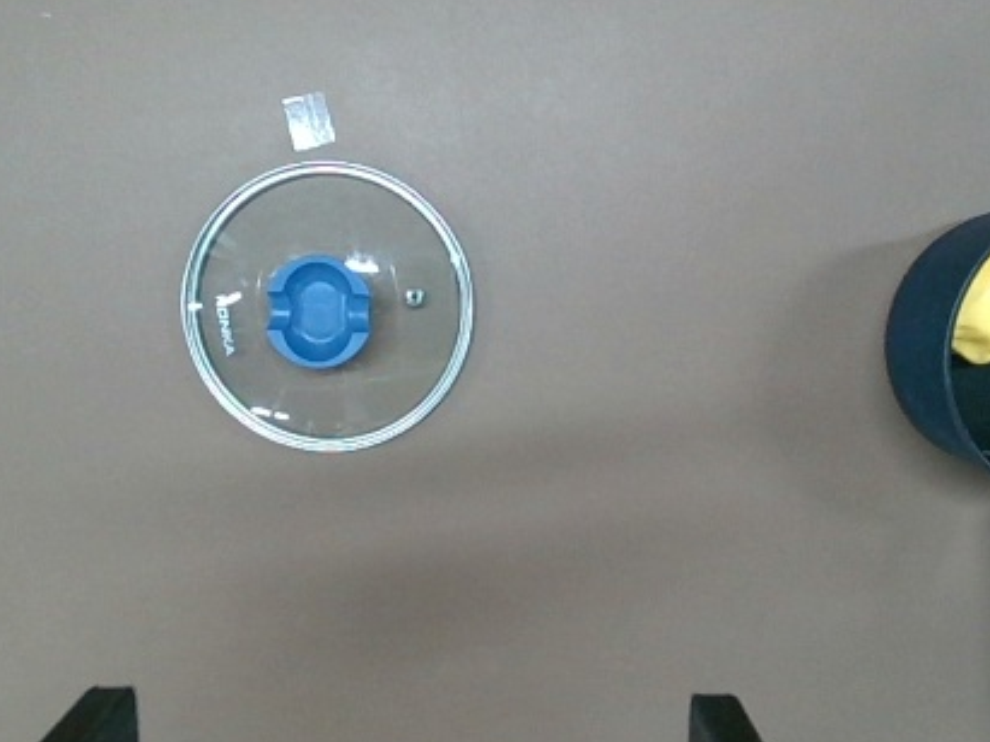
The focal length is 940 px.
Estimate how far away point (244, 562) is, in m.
0.568
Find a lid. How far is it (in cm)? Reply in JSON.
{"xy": [328, 299], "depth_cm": 50.1}
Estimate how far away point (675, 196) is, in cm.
55.4
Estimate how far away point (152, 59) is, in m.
0.534
